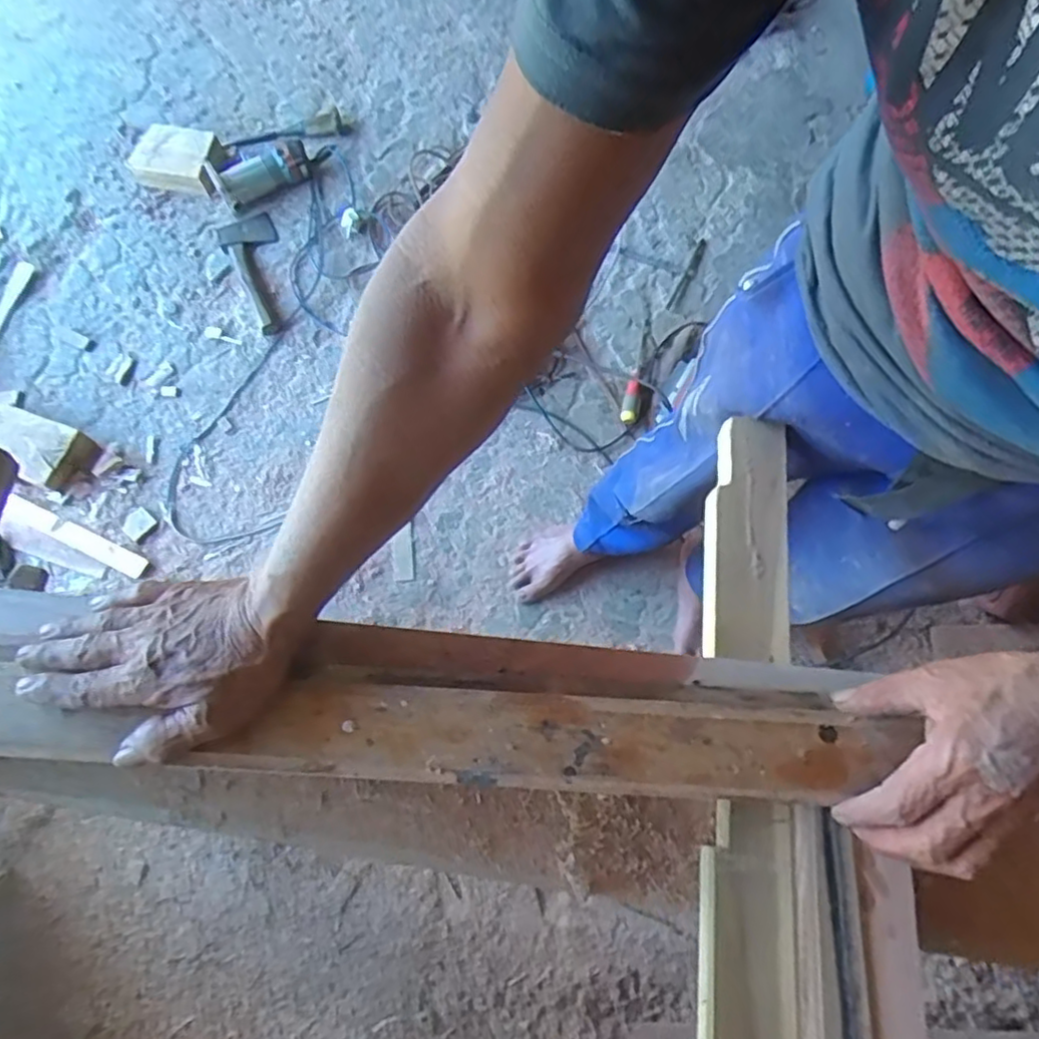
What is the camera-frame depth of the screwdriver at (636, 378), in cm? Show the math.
Edge pixels: (647, 317), (631, 427)
Real size parallel to the image plane ≈ 22.1 cm
Apparent size = sqrt((647 - 631)^2 + (427 - 317)^2) = 111 px
Focal length ≈ 680 px
Distance from the camera = focal length * real size / apparent size = 680 * 22.1 / 111 = 135.4 cm
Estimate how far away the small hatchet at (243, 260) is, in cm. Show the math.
Edge pixels: (225, 223), (278, 331)
Real size parallel to the image plane ≈ 25.2 cm
Apparent size = sqrt((278 - 225)^2 + (331 - 223)^2) = 120 px
Distance from the camera = focal length * real size / apparent size = 680 * 25.2 / 120 = 142.8 cm
